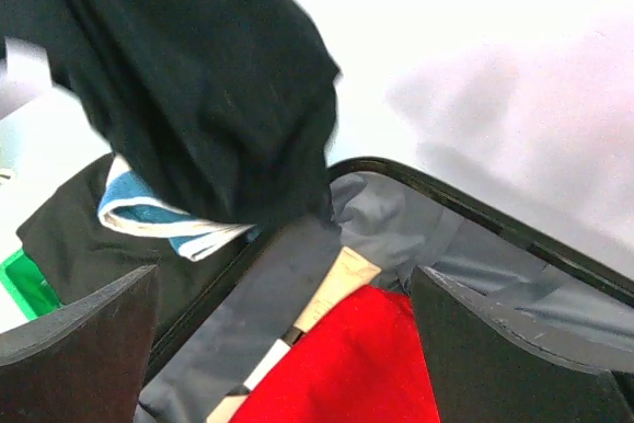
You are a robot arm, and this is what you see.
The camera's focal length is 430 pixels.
Of the black garment at (80, 255) and the red garment at (343, 414), the one the claw is nearest to is the red garment.
